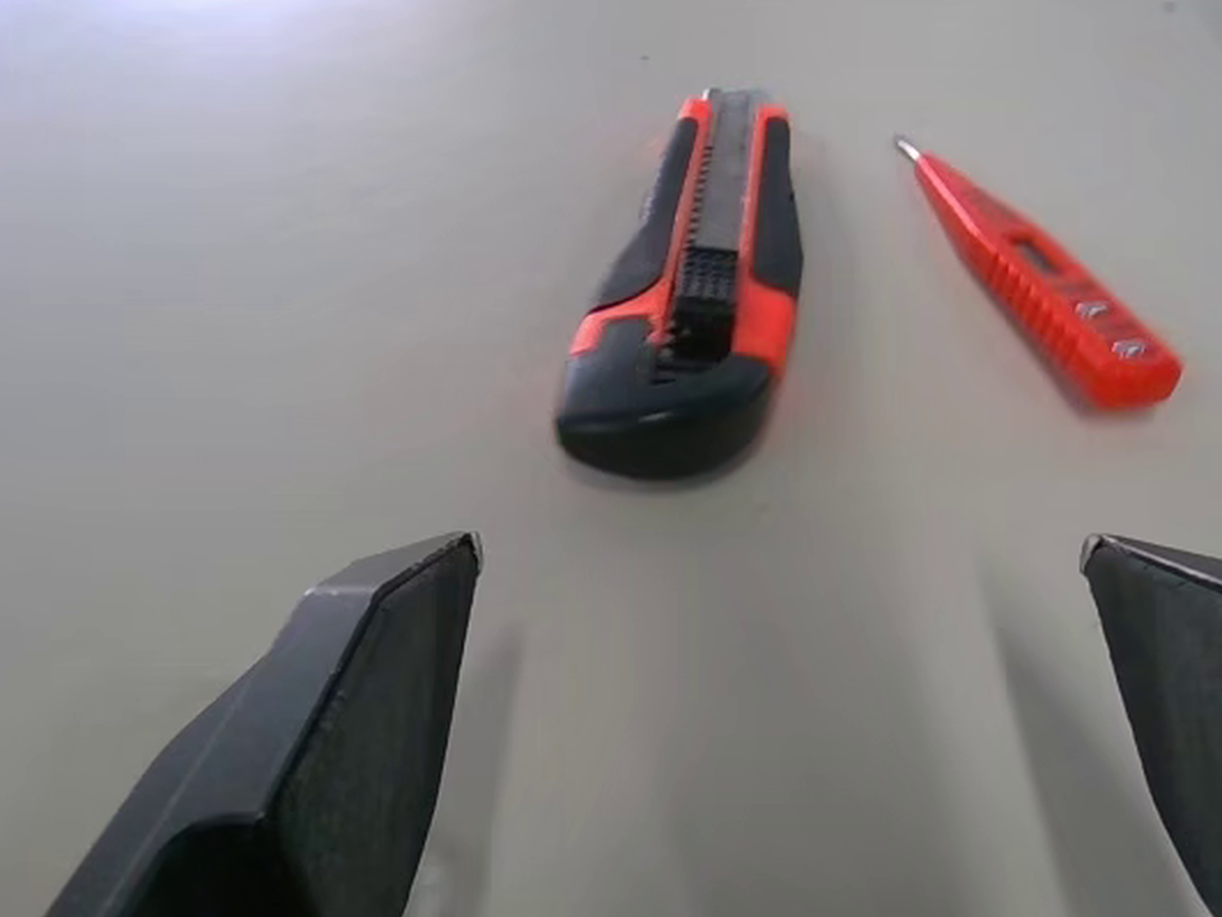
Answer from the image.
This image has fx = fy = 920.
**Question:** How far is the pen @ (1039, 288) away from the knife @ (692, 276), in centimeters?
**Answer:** 7.0 cm

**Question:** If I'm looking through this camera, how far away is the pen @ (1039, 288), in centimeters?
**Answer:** 18.0 cm

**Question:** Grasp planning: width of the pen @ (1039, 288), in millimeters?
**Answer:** 17 mm

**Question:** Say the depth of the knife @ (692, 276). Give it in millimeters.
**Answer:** 167 mm

